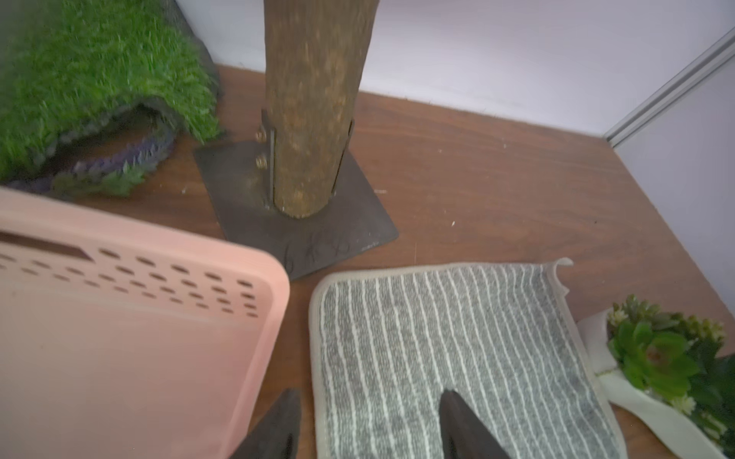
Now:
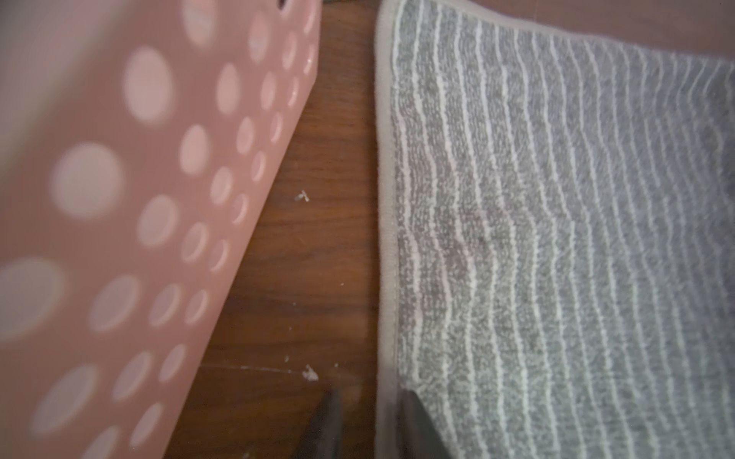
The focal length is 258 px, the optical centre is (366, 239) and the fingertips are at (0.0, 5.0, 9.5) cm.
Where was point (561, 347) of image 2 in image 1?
out of view
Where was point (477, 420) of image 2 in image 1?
out of view
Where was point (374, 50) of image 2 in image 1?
[308, 325]
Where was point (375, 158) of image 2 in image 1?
[312, 405]
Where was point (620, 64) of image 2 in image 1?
[471, 283]
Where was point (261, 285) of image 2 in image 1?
out of view
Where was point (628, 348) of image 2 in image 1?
out of view
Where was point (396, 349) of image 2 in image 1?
out of view
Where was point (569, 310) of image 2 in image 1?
out of view
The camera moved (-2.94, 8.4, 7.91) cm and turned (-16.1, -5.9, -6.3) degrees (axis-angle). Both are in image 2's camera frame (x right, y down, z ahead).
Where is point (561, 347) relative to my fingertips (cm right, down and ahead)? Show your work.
In image 1: out of view, so can't triangulate
Depth ≈ 10.9 cm
Right of the camera ≈ 8.3 cm
Down from the camera ≈ 4.3 cm
Offset = (right, down, depth) − fingertips = (8.3, 4.3, 10.9) − (0.0, 5.0, 9.5) = (8.3, -0.7, 1.4) cm
Would closing now pinch that exact spot? no
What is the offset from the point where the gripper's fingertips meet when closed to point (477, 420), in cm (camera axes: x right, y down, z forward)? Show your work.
In image 1: out of view, so can't triangulate
Depth ≈ 10.2 cm
Right of the camera ≈ 4.4 cm
Down from the camera ≈ 6.7 cm
Offset = (right, down, depth) − fingertips = (4.4, 6.7, 10.2) − (0.0, 5.0, 9.5) = (4.4, 1.7, 0.7) cm
Would closing now pinch that exact spot? no
